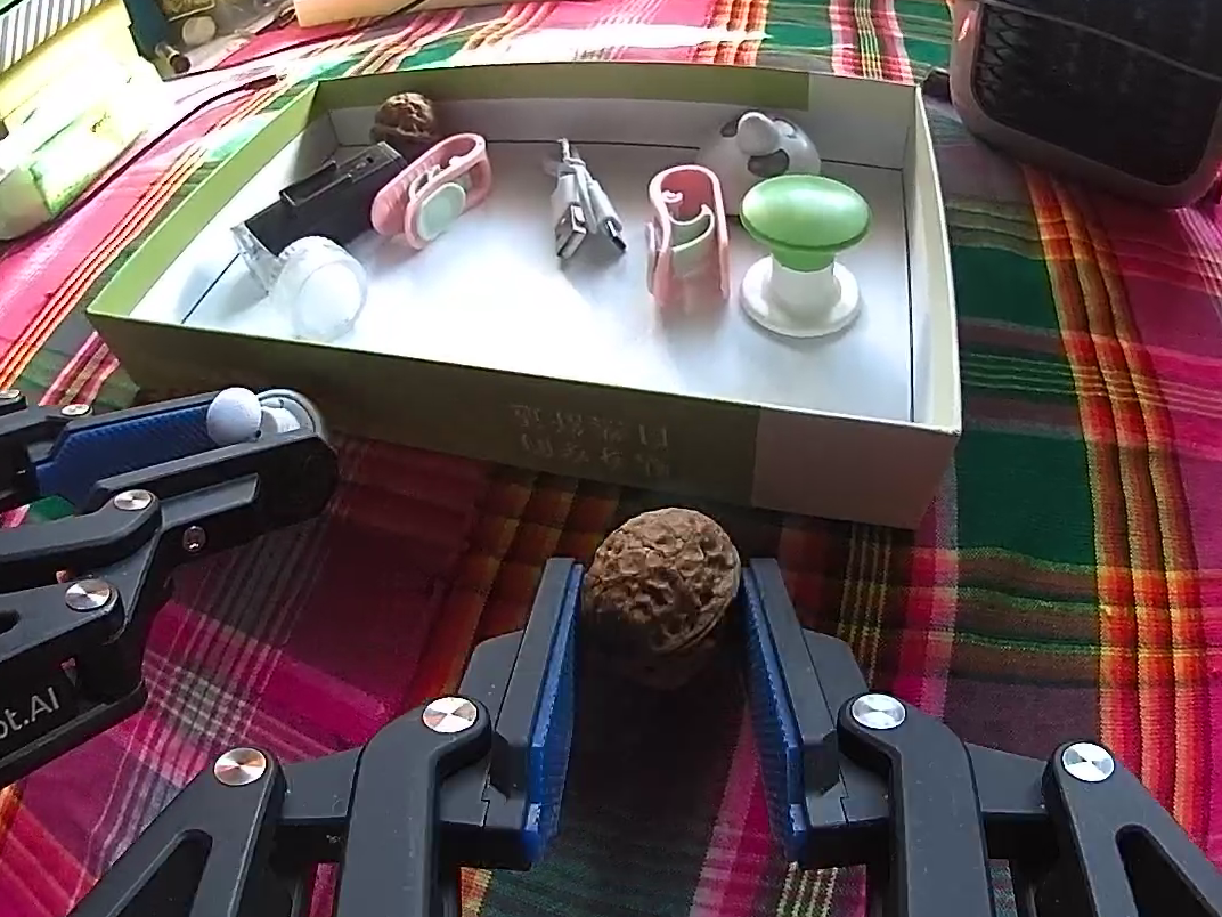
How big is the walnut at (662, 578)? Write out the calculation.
True size ≈ 2.8 cm
Opposite edges: (623, 671), (691, 510)
Size in pixels = √((691 - 623)² + (671 - 510)²) = 175 px
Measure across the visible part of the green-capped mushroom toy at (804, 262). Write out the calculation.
True size ≈ 4.3 cm
Opposite edges: (804, 338), (806, 175)
Size in pixels = √((806 - 804)² + (338 - 175)²) = 163 px
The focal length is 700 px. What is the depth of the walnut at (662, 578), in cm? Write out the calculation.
Depth = focal length · true size / size in pixels = 700 · 2.8 / 175 = 11.2 cm
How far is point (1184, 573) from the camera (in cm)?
12.9
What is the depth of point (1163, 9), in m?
0.158
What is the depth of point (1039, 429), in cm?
15.9
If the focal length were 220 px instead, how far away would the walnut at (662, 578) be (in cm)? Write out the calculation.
Depth = focal length · true size / size in pixels = 220 · 2.8 / 175 = 3.5 cm
